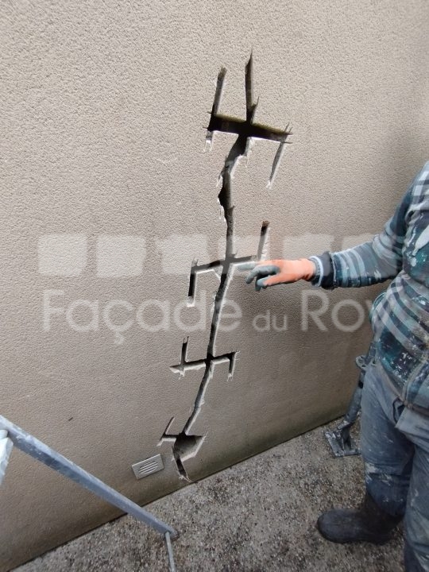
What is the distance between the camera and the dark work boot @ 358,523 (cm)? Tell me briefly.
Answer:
105.1 cm or so.
